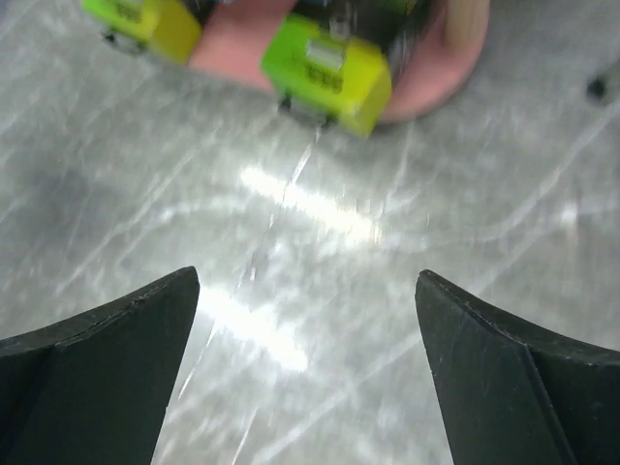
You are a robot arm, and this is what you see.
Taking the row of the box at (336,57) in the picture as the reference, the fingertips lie below it.
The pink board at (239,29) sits 34 cm from the gripper's fingertips.
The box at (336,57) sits 21 cm from the gripper's fingertips.
